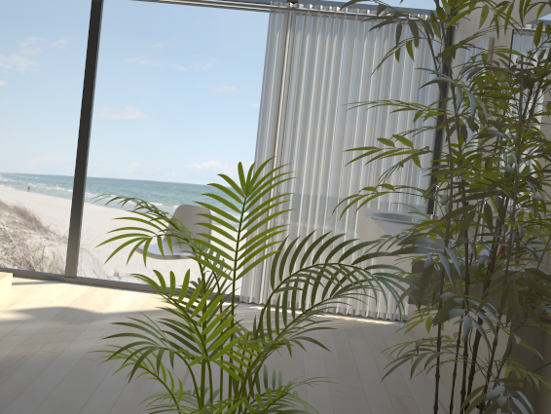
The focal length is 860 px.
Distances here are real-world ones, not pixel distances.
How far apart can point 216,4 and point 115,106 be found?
1055 centimetres

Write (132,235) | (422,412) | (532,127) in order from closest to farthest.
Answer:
(532,127) → (132,235) → (422,412)

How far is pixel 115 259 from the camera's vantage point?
16.3 meters

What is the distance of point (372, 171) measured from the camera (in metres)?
5.93

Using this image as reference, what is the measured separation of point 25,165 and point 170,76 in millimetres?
3177

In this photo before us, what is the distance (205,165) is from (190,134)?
65cm

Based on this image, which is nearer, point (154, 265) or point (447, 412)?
point (447, 412)

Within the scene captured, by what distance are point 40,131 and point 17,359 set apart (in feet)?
39.9

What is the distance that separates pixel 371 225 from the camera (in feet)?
16.4

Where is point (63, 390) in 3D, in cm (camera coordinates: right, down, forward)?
(-93, 80, 378)

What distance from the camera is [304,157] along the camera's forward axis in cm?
588

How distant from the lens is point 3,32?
15186mm

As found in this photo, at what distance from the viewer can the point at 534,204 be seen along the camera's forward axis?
2.32m

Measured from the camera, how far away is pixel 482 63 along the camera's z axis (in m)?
2.33

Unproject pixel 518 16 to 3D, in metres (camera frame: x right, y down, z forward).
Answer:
(1.19, -0.94, 4.27)

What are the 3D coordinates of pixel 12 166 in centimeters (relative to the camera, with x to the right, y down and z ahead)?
(-485, -74, 1557)

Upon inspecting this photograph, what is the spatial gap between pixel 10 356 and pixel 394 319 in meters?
2.85

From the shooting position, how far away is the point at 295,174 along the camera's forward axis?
595cm

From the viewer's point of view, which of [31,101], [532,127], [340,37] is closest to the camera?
[532,127]

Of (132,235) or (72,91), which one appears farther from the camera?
(72,91)

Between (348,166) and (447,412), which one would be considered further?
(348,166)

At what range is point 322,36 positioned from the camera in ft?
19.2

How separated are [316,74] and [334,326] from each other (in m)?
1.69
